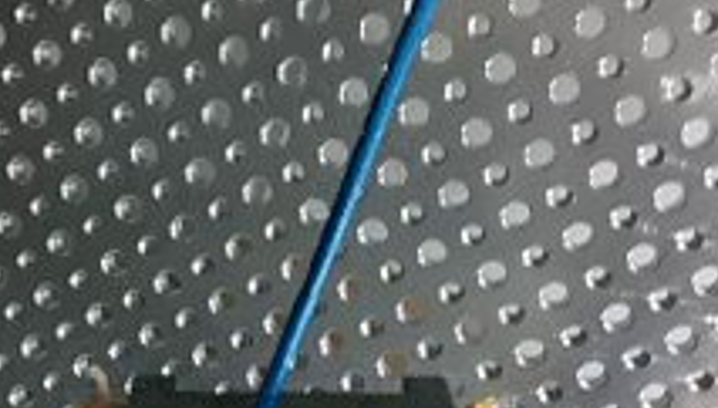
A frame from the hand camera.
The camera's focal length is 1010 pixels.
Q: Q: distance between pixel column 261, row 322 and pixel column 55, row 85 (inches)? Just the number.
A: 4.1
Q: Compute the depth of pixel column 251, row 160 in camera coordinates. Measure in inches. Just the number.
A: 12.9
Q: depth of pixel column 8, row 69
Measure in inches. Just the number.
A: 13.2
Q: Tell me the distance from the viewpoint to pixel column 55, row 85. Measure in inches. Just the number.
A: 13.1
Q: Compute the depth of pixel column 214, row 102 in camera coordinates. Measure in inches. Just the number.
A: 12.9
